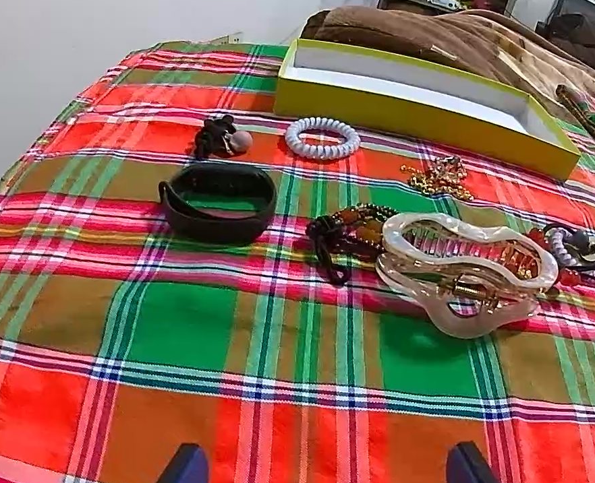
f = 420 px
(1) What's the range from the camera to the spot at (212, 30)? Measure in millimetres.
Solution: 1188 mm
(2) Need the closer of the spot at (365, 21) and the spot at (86, 235) to the camera.
Solution: The spot at (86, 235)
(3) Compute the depth of the spot at (255, 228) in camera coordinates. Measure in millimetres.
Solution: 216 mm
(4) Determine whether the spot at (397, 186) is positioned farther from the camera than the spot at (558, 155). (yes/no)
Solution: No
(5) The spot at (300, 114) is how far from the camera? Measure in millimetres.
Solution: 332 mm
